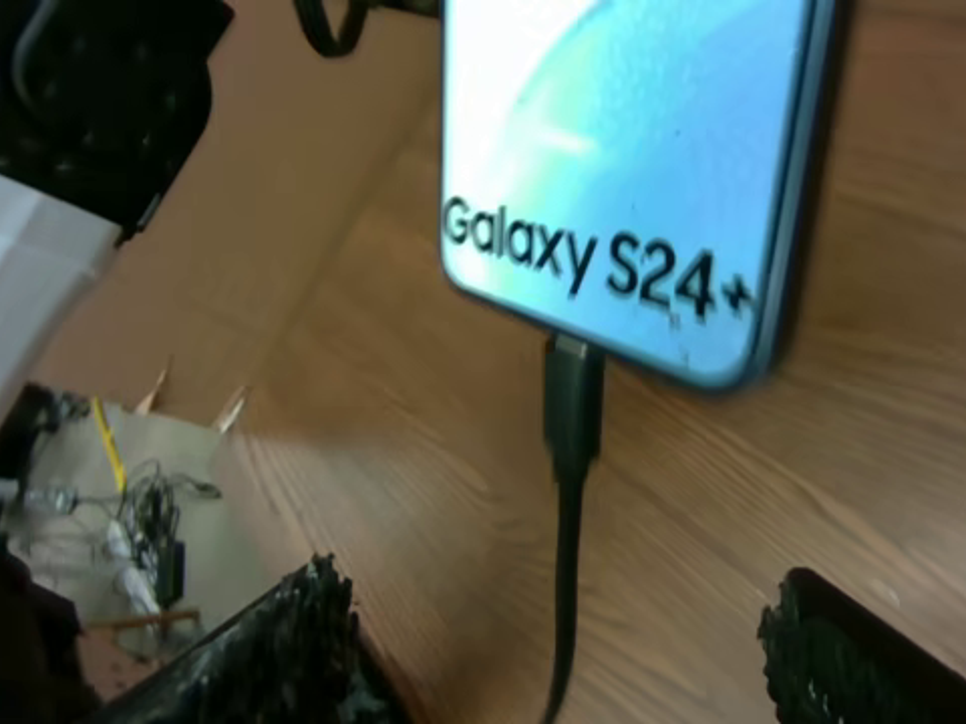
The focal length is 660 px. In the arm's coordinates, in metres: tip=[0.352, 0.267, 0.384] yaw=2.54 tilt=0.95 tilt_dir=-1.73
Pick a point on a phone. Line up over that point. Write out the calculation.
Phone: pixel (638, 109)
Where the gripper would land: (895, 625)
Offset right in the picture ~ 0.026 m (measured parallel to the ground, though from here the point appears left of the landing spot)
Offset up in the picture ~ 0.058 m
Picture right, in the arm's axes = (cos(yaw), sin(yaw)) = (cos(2.54), sin(2.54)) = (-0.824, 0.566)
Picture up, in the arm's axes = (-sin(yaw), cos(yaw)) = (-0.566, -0.824)
Move = offset right * picture right + offset up * picture up = 0.026 * (-0.824, 0.566) + 0.058 * (-0.566, -0.824) = (-0.054, -0.033) m
New position = tip + move = (0.352, 0.267) + (-0.054, -0.033) = (0.298, 0.234) m
Length of the move = sqrt((-0.054)**2 + (-0.033)**2) = 0.063 m
Lined up before the move (within 0.02 m)? 0.063 >= 0.02, so no
